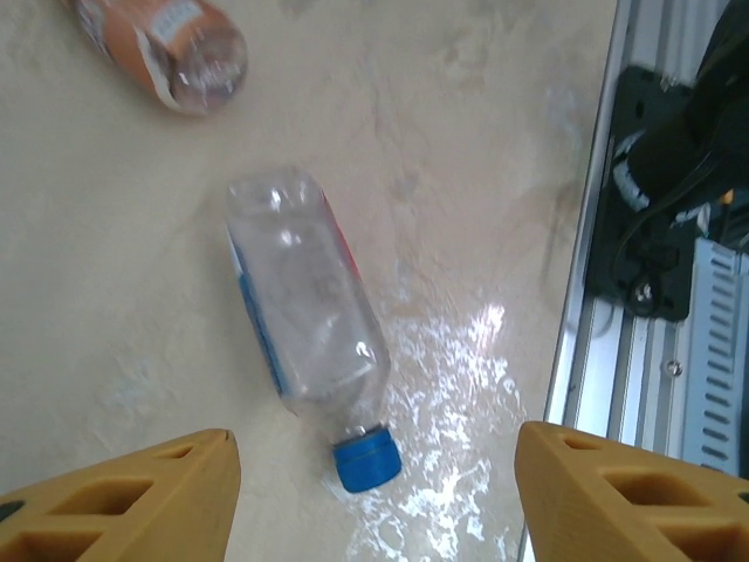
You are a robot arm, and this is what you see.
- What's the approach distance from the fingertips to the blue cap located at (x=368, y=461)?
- The blue cap located at (x=368, y=461): 0.081 metres.
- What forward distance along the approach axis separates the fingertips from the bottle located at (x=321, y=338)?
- Estimated 0.111 metres.
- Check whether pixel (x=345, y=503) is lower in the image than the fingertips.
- Yes.
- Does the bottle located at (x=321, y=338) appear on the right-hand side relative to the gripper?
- no
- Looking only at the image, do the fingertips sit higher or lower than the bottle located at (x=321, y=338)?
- In the image, the fingertips appear lower than the bottle located at (x=321, y=338).
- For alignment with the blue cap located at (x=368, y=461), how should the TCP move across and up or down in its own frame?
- Go 0.002 metres left and 0.095 metres down.
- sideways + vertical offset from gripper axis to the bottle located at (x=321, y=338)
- Move the gripper 0.024 metres left and 0.048 metres down.
